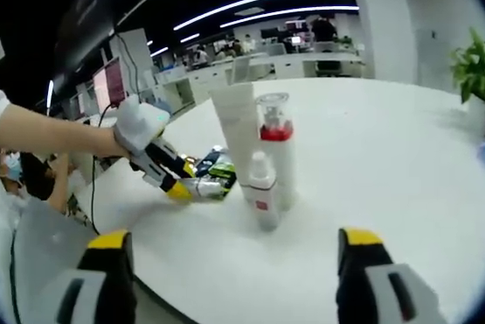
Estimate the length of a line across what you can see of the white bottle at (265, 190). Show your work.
Physical size: about 3.0 cm
Edges: (250, 192), (275, 189)
Apparent size = sqrt((275 - 250)^2 + (192 - 189)^2) = 25 px
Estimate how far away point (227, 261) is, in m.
0.209
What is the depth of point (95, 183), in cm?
48.0
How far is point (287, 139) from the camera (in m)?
0.209
